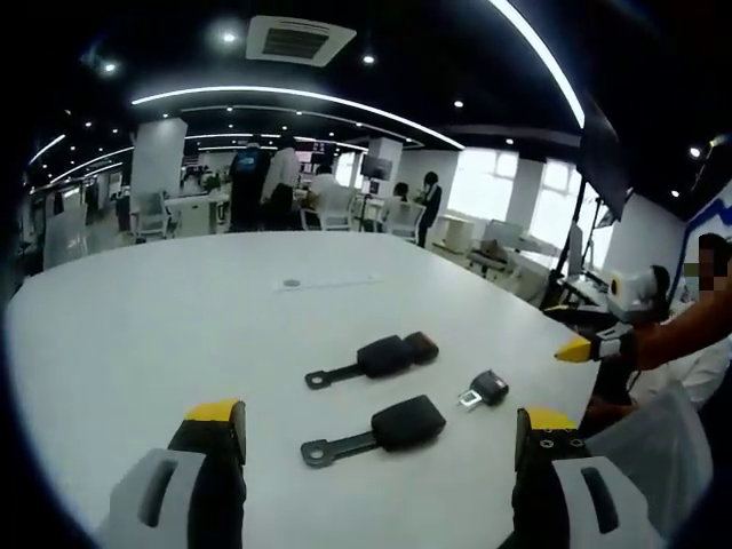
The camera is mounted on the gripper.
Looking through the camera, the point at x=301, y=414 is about 25 cm away.
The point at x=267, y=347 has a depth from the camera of 35 cm.
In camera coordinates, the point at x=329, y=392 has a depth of 29 cm.
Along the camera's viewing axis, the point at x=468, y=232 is 439 cm out.
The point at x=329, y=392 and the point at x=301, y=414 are 5 cm apart.
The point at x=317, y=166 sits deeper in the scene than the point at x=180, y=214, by 103 cm.
